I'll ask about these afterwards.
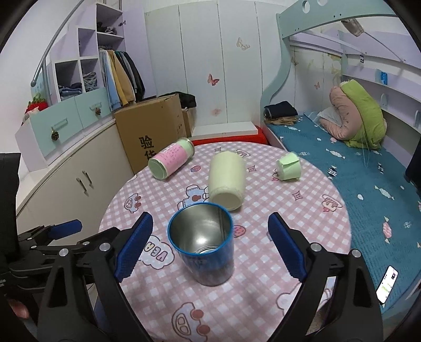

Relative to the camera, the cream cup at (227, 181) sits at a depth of 283 millimetres.
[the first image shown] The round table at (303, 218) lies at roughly 260 millimetres from the camera.
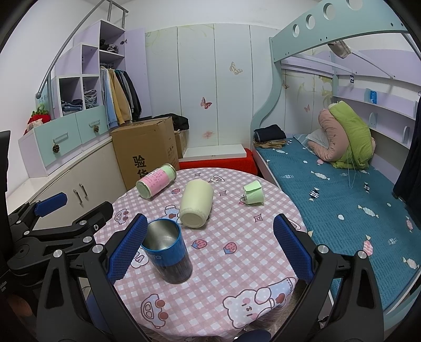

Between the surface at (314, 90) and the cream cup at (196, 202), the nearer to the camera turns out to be the cream cup at (196, 202).
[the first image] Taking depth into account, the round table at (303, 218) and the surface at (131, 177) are 1305 millimetres apart.
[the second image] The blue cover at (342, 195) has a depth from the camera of 787 millimetres.
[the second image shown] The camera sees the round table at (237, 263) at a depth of 271 millimetres.
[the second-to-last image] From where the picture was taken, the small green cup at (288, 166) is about 329 millimetres away.
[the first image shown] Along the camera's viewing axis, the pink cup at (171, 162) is 410 millimetres out.
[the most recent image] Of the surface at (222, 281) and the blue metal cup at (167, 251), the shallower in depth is the blue metal cup at (167, 251).
